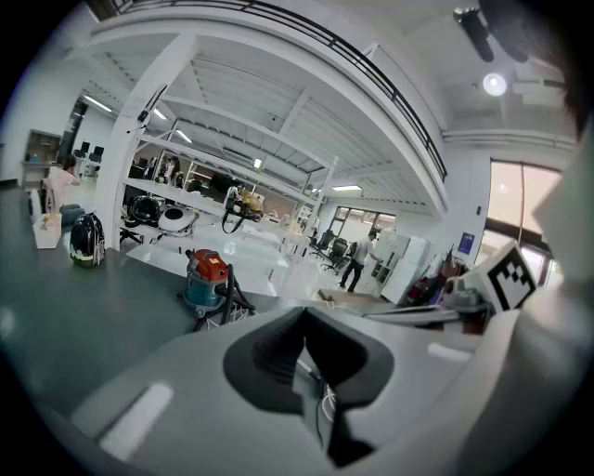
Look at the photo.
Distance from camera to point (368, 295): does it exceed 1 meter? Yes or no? Yes
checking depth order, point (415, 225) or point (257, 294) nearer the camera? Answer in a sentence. Comparing how far point (415, 225) and point (257, 294) are from the camera, the nearer is point (257, 294).
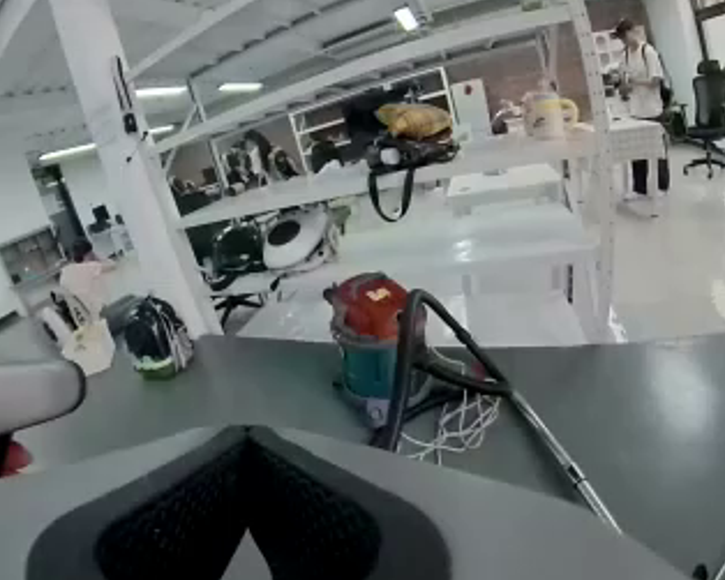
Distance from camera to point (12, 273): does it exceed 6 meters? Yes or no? No
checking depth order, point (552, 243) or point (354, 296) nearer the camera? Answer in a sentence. Comparing how far point (552, 243) and point (354, 296) are from the camera, the nearer is point (354, 296).
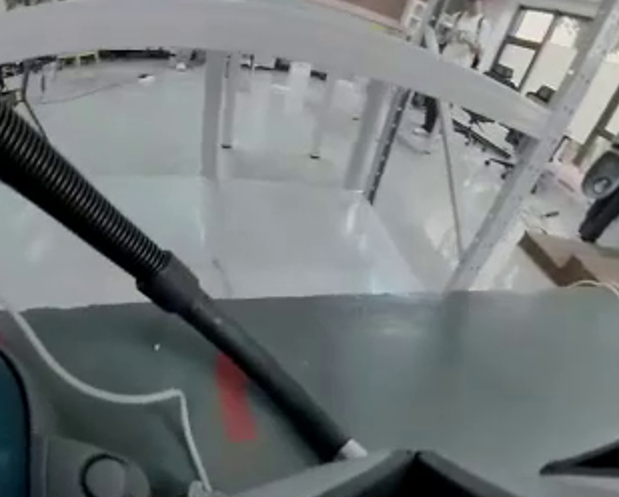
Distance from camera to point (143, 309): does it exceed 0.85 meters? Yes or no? No
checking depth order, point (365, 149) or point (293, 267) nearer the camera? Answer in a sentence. Comparing how far point (365, 149) and point (293, 267) are from the camera, the nearer is point (293, 267).
